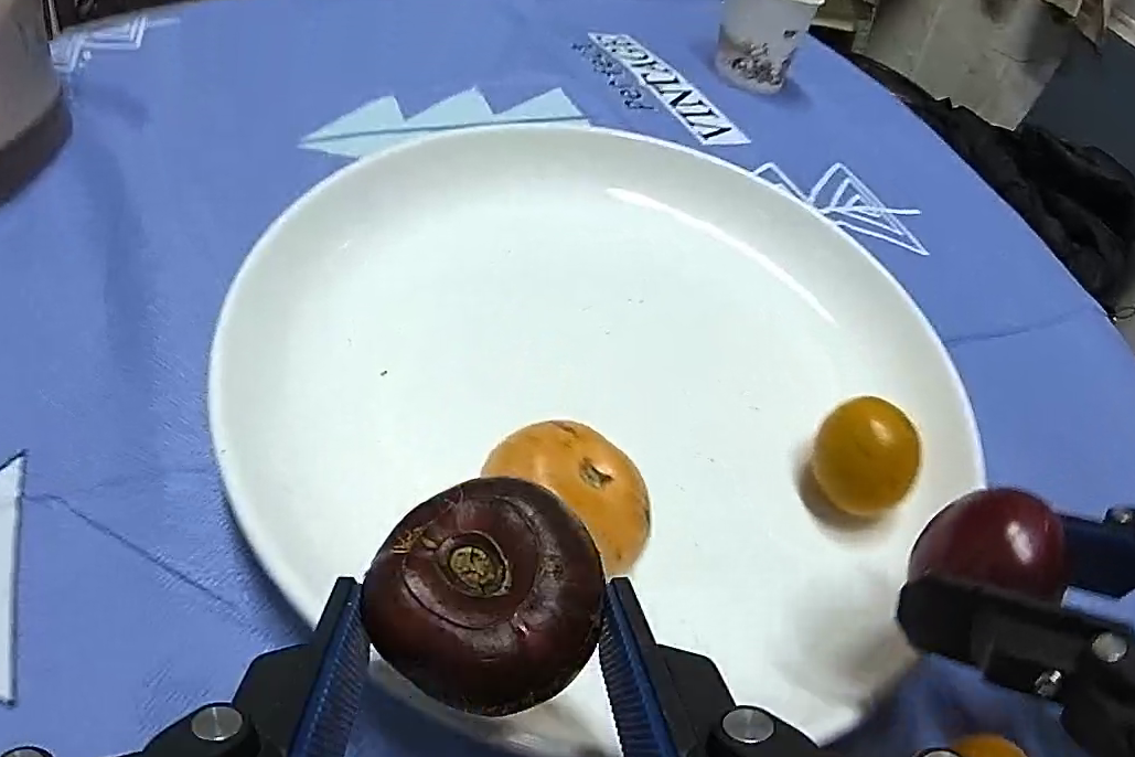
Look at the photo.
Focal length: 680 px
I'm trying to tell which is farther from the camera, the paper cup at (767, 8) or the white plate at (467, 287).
paper cup
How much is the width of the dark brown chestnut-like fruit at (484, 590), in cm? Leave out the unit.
4.1
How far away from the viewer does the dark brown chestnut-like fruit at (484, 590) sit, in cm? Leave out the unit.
11.0
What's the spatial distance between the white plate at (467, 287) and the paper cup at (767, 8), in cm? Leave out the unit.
32.1
